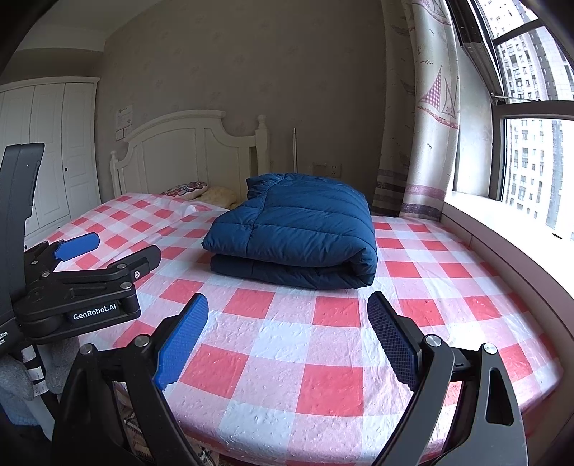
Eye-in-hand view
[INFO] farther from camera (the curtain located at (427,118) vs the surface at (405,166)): surface at (405,166)
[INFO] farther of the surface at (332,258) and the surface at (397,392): surface at (332,258)
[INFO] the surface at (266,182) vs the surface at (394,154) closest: surface at (266,182)
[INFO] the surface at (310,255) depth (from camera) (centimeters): 28.4
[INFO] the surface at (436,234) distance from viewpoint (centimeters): 48.4
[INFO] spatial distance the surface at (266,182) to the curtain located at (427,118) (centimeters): 47.1
